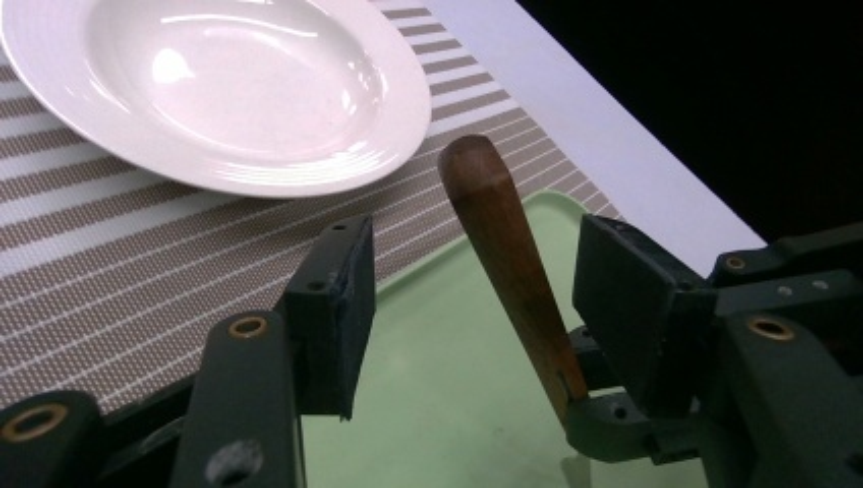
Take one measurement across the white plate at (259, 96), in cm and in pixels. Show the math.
Real span: about 19.0 cm
Opposite edges: (39, 98), (428, 98)
Apparent span = 428 - 39 = 389 px
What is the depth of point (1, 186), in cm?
18.6
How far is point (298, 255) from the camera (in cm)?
22.6
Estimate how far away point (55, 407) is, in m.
0.06
